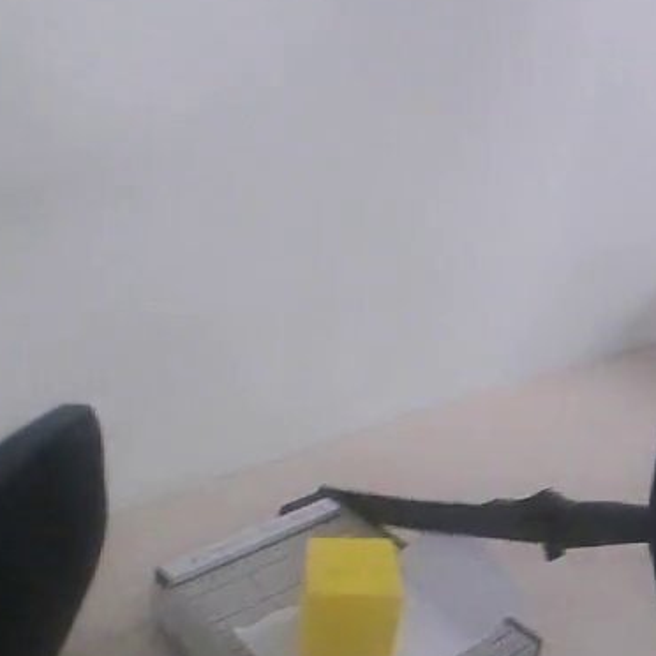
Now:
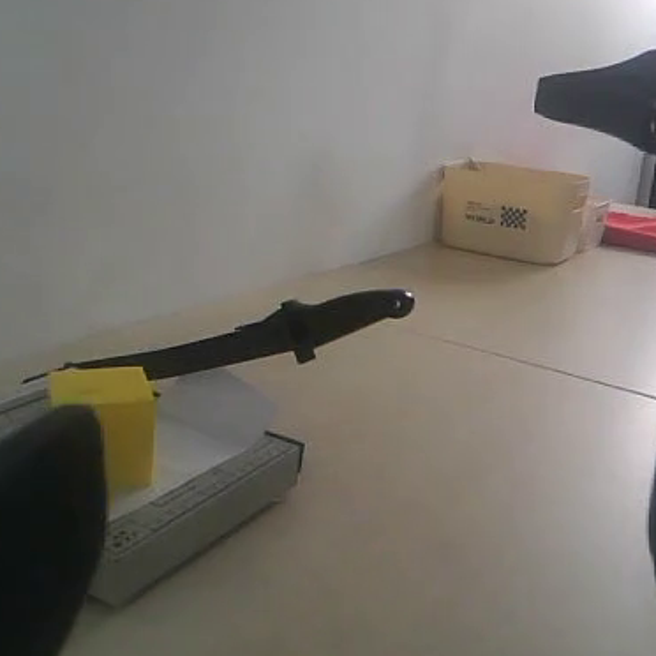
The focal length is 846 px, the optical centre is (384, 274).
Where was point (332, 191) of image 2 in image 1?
[588, 286]
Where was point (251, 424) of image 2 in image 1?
[490, 609]
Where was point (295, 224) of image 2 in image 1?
[546, 321]
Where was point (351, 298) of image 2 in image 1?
[611, 514]
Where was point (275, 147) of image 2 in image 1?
[534, 247]
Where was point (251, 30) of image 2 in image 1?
[522, 138]
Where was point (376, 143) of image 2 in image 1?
[640, 236]
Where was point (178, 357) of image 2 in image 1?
[424, 513]
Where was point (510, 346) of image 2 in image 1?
out of view
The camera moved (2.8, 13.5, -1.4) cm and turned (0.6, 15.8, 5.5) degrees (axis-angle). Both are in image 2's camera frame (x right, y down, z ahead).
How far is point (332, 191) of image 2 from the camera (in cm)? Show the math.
Same point in image 1: (588, 286)
Lens distortion: small
With the camera's turn undone = (588, 286) rotated by (-0.6, -15.8, -5.5) degrees = (352, 286)
Parallax in y = 286 - 191 = 95 px
Pixels from centre = 286 - 274 = 12 px
Depth = (focal length × move down - pixels from centre × move ahead) / parallax = (846 × 13.5 - 12 × (-1.4)) / 95 = (11421 - (-16.8)) / 95 = 11437.8 / 95 = 120.4 cm
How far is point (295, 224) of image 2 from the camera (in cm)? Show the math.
Same point in image 1: (546, 321)
Lens distortion: small
With the camera's turn undone = (546, 321) rotated by (-0.6, -15.8, -5.5) degrees = (315, 325)
Parallax in y = 325 - 224 = 101 px
Pixels from centre = 325 - 274 = 51 px
Depth = (focal length × move down - pixels from centre × move ahead) / parallax = (846 × 13.5 - 51 × (-1.4)) / 101 = (11421 - (-71.4)) / 101 = 11492.4 / 101 = 113.8 cm
